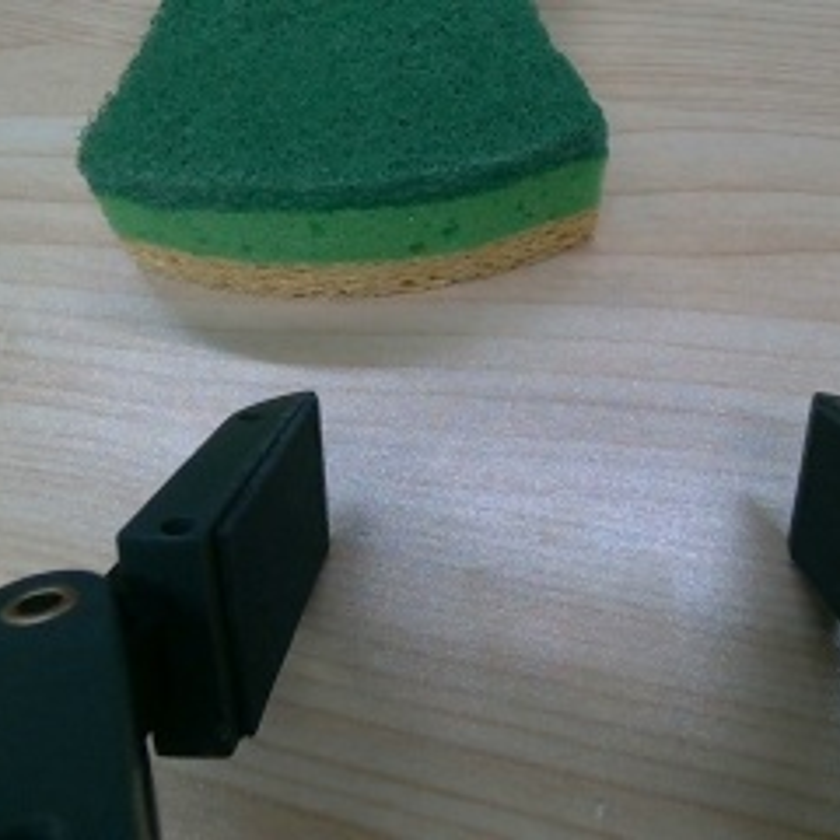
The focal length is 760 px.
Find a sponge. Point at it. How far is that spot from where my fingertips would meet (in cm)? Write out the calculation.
Where the fingertips would meet: pixel (559, 463), depth ~ 11.2 cm
Sponge: pixel (344, 131), depth ~ 10.9 cm
Forward = object depth - fingertip depth = 10.9 - 11.2 = -0.3 cm
Right of the fingertips ~ -3.1 cm
Down from the fingertips ~ -4.8 cm
Distance = sqrt(forward**2 + right**2 + down**2) = sqrt((-0.3)**2 + (-3.1)**2 + (-4.8)**2) = 5.7 cm
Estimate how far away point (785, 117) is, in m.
0.150
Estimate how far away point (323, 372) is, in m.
0.122
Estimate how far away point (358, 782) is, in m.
0.094
